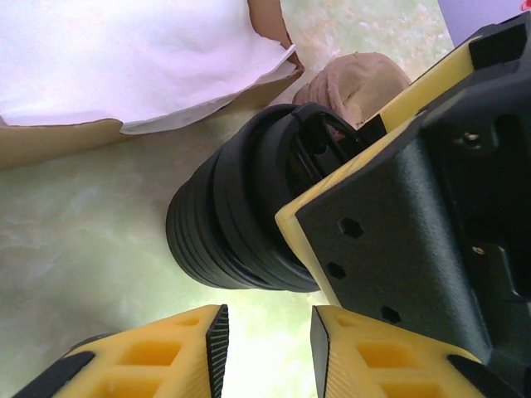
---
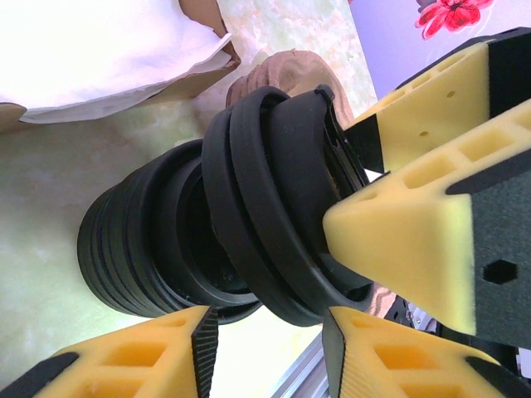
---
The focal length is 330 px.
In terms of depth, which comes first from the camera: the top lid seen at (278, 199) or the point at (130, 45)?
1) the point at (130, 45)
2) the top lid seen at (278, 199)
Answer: 2) the top lid seen at (278, 199)
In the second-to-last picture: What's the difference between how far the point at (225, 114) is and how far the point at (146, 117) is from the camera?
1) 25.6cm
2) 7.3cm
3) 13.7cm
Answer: 2) 7.3cm
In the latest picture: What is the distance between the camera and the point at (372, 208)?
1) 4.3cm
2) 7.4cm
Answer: 2) 7.4cm
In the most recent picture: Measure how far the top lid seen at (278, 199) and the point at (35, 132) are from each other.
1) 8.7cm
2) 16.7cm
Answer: 2) 16.7cm
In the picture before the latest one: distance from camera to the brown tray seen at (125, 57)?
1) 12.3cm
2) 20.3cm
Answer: 2) 20.3cm
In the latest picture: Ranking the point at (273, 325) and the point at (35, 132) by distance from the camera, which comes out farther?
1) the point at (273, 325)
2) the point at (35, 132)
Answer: 1) the point at (273, 325)
